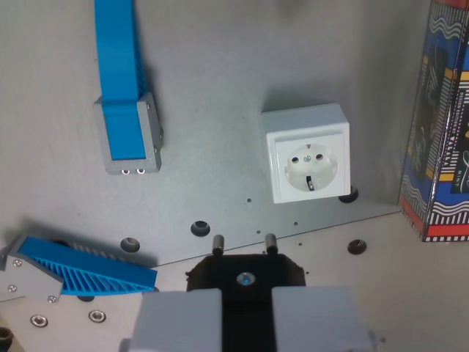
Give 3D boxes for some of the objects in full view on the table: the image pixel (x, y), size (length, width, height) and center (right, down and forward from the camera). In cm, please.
white power socket: [308, 149], [6.1, 6.0, 5.3], [5.6, -2.0, 35.3] cm

